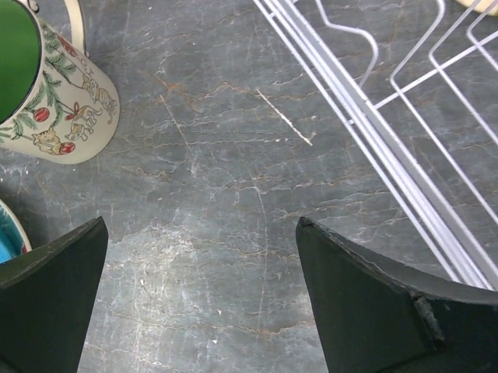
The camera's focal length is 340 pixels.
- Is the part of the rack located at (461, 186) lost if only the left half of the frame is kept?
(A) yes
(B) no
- (A)
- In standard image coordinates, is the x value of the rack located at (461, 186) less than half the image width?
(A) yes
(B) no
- (B)
